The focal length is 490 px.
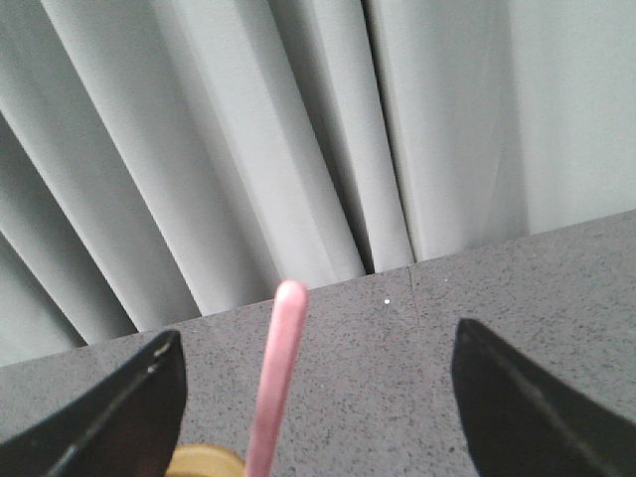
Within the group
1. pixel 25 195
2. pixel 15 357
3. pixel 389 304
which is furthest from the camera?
pixel 15 357

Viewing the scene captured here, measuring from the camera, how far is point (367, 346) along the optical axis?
406 mm

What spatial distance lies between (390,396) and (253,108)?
259 millimetres

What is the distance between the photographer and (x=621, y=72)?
40.3cm

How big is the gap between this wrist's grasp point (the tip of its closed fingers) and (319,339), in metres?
0.33

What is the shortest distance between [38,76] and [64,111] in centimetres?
3.6

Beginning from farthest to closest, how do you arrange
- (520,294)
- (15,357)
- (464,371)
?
(15,357) > (520,294) > (464,371)

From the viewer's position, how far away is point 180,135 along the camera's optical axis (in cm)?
46.8

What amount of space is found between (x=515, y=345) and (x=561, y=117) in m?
0.22

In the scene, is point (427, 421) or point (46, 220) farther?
point (46, 220)

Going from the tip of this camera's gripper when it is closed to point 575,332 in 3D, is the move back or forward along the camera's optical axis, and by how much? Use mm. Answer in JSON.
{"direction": "forward", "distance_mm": 232}

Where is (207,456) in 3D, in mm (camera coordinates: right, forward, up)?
(-42, 191, -89)

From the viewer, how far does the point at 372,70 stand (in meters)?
0.41

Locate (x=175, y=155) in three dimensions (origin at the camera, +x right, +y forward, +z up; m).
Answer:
(-0.134, 0.470, 0.068)

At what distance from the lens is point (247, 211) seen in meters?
0.51

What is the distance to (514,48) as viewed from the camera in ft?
1.40

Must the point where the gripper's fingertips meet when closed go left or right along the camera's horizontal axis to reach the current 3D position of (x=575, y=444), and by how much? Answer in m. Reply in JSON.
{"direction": "right", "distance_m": 0.031}

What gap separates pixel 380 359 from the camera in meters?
0.39

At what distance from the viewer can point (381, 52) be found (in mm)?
407

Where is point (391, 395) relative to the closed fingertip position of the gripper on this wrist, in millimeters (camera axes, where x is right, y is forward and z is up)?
(52, 237, -89)

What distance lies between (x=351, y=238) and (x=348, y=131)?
115 millimetres

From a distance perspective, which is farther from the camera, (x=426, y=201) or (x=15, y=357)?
(x=15, y=357)

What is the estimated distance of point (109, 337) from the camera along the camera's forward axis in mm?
577

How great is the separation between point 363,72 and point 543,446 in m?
0.37

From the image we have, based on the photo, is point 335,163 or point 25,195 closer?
point 335,163

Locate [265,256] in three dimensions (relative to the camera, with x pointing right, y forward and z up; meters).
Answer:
(-0.054, 0.536, -0.033)

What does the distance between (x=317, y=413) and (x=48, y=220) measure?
0.36m
